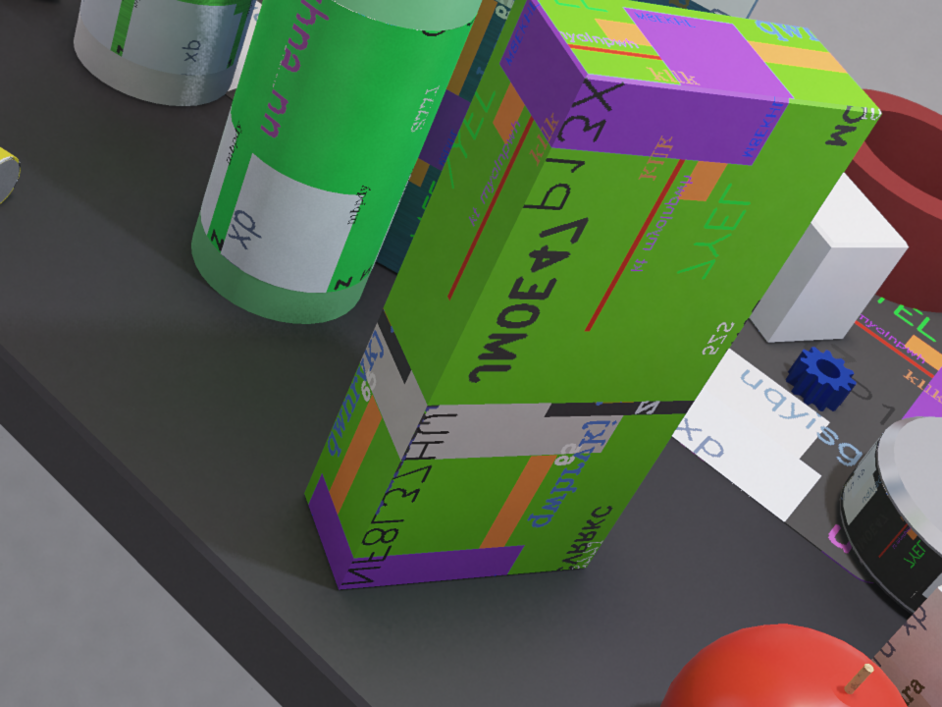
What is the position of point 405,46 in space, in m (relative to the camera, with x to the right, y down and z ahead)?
(-0.020, -0.092, 0.419)

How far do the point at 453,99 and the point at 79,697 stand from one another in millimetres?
980

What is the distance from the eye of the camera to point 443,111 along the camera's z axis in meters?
0.486

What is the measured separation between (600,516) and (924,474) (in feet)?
0.452

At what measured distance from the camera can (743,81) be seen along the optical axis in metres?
0.324

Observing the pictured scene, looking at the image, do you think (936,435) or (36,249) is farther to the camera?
(936,435)

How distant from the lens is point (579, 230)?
1.091 ft

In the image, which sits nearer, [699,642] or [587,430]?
[587,430]

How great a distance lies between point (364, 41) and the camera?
41.6cm

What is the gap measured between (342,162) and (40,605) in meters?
1.031

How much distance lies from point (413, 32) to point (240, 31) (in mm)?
161

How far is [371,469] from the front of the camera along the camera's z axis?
15.35 inches

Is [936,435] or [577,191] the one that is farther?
[936,435]

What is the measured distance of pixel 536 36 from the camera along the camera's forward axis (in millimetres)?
315

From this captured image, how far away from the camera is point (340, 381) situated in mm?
476

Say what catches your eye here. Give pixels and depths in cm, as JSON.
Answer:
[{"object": "gear", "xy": [820, 379], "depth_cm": 55.9}]

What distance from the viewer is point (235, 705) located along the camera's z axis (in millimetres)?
1352

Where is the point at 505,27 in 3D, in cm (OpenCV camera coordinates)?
(0.8, -7.6, 32.7)
